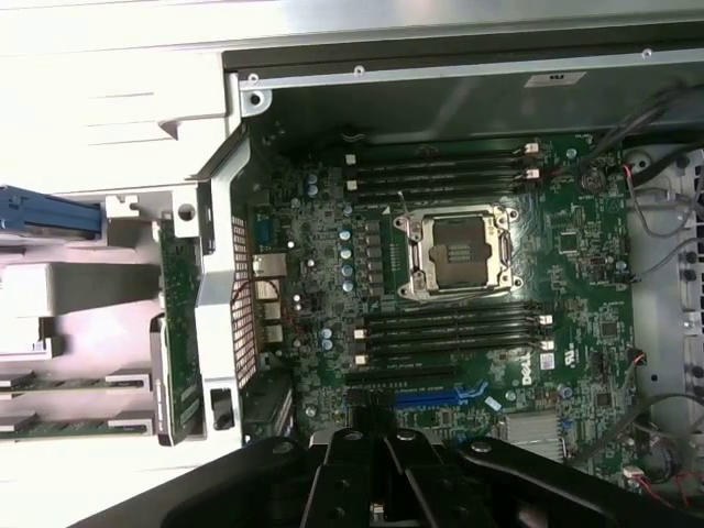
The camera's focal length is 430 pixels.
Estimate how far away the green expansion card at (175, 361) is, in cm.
29.8
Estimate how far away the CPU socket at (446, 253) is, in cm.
35.0
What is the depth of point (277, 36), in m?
0.20
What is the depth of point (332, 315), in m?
0.35
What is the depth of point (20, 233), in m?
0.26
